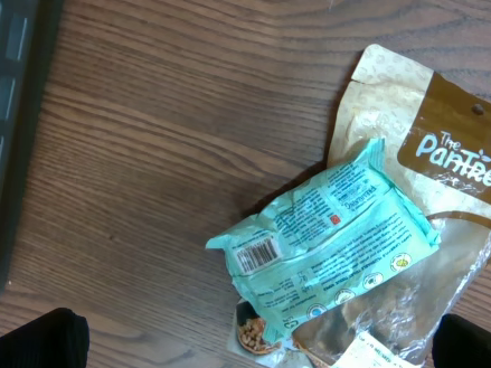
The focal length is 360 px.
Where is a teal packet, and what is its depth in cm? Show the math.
Position in the image: (340, 234)
Opposite edges: (241, 295), (403, 195)
Span in the image = sqrt((403 - 241)^2 + (295 - 195)^2) = 190 px
Actual span ≈ 11.4 cm
Distance from the camera = focal length * actual span / span in the image = 360 * 11.4 / 190 = 21.6 cm
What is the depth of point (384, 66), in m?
0.222
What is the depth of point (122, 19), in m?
0.253
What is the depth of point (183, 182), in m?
0.265
